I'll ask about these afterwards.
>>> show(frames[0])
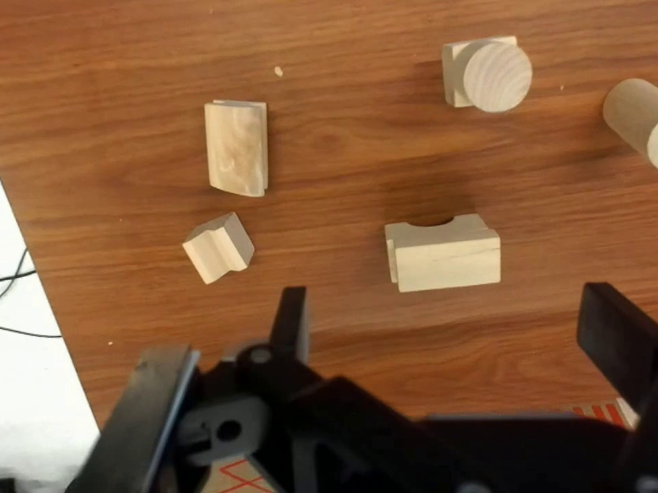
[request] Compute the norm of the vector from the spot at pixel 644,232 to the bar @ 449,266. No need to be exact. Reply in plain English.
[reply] The vector from the spot at pixel 644,232 to the bar @ 449,266 has a length of 14cm.
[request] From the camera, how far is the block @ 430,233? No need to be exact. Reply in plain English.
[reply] In camera coordinates, the block @ 430,233 has a depth of 31cm.
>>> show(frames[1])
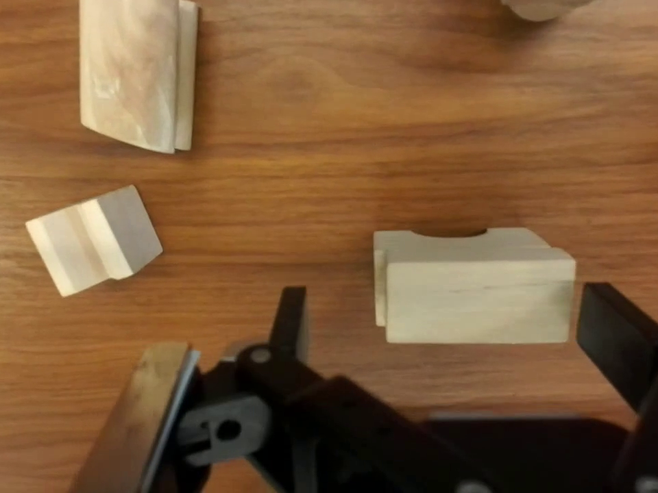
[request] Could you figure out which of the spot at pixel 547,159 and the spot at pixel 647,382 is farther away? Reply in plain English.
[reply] Measured from the camera, the farther of the spot at pixel 547,159 and the spot at pixel 647,382 is the spot at pixel 547,159.
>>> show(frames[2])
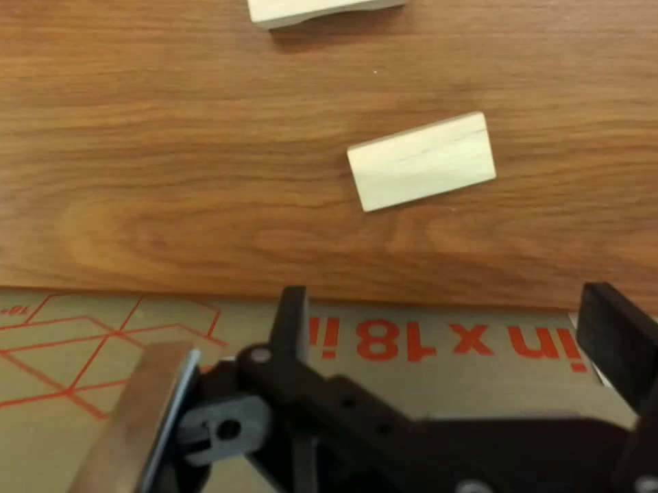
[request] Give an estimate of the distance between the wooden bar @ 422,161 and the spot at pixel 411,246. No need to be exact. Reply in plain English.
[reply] The distance separating the wooden bar @ 422,161 and the spot at pixel 411,246 is roughly 5cm.
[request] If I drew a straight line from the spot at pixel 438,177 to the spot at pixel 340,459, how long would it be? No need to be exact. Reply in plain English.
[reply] The distance of the spot at pixel 438,177 from the spot at pixel 340,459 is about 17cm.
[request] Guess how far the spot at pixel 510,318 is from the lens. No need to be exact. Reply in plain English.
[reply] The camera is separated from the spot at pixel 510,318 by 25cm.
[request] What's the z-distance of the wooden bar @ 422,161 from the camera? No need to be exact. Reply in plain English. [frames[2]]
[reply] The depth of the wooden bar @ 422,161 is 23cm.
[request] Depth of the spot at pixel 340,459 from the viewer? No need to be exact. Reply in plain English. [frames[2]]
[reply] The distance between the camera and the spot at pixel 340,459 comes out to 8cm.
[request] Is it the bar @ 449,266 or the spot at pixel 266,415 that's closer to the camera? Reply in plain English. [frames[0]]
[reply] Measured from the camera, the closer of the bar @ 449,266 and the spot at pixel 266,415 is the spot at pixel 266,415.
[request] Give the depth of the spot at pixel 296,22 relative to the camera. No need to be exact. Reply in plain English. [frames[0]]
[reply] The range from the camera to the spot at pixel 296,22 is 29cm.
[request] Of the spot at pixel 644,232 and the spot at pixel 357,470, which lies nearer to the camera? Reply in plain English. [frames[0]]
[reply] Between the spot at pixel 644,232 and the spot at pixel 357,470, the lens is nearest to the spot at pixel 357,470.
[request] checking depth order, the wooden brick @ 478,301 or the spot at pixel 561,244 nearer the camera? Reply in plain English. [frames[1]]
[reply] Checking the wooden brick @ 478,301 against the spot at pixel 561,244, the one with less depth is the wooden brick @ 478,301.
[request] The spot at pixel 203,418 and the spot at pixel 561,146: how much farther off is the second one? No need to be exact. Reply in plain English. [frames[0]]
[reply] The additional distance from the camera to the spot at pixel 561,146, beyond the spot at pixel 203,418, is 20cm.
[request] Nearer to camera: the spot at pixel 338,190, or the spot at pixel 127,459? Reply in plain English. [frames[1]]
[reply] Looking at the spot at pixel 338,190 and the spot at pixel 127,459, the camera sits closer to the spot at pixel 127,459.
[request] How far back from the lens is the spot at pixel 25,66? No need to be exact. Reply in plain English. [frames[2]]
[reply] The spot at pixel 25,66 appears at a camera distance of 25cm.
